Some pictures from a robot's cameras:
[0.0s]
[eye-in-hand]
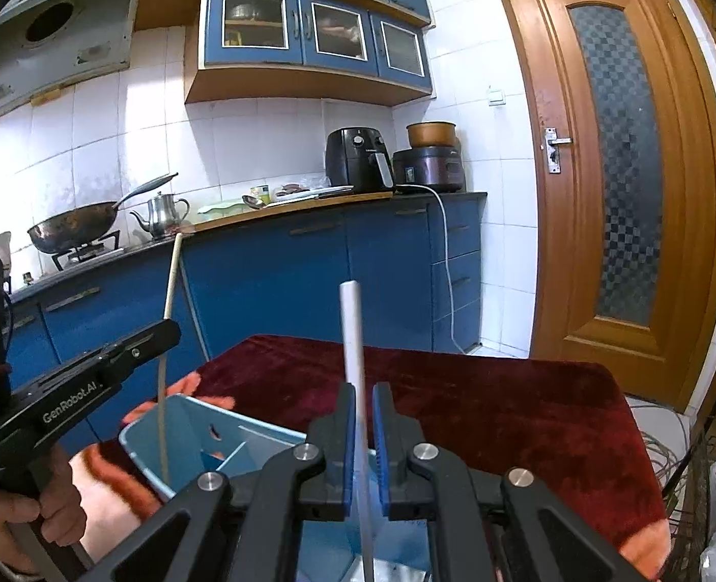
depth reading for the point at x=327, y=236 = 864 mm
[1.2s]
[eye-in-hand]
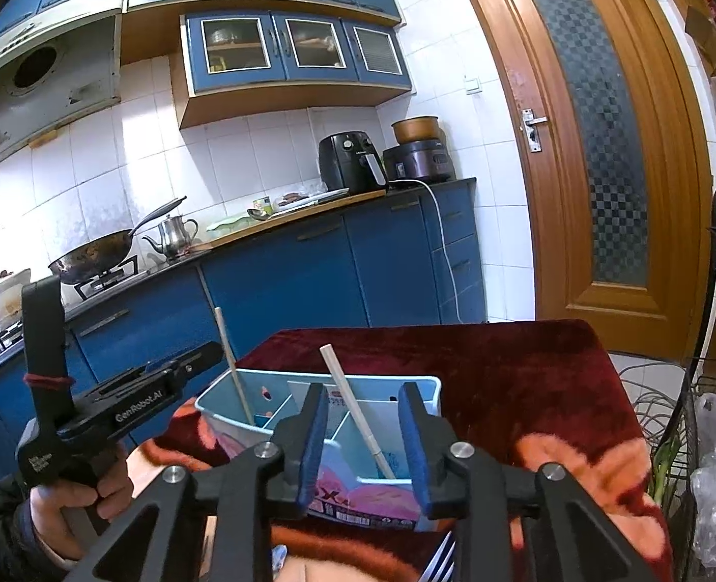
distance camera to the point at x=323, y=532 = 190 mm
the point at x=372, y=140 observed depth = 1620 mm
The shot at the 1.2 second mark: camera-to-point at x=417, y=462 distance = 81 mm
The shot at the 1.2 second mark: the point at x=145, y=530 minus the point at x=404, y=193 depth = -1045 mm
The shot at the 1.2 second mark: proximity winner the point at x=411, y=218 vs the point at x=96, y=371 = The point at x=96, y=371
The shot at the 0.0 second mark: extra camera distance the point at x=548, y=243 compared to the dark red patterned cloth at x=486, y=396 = 752 mm
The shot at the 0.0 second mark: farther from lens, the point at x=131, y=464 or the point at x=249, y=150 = The point at x=249, y=150
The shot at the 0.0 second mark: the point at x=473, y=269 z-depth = 1366 mm
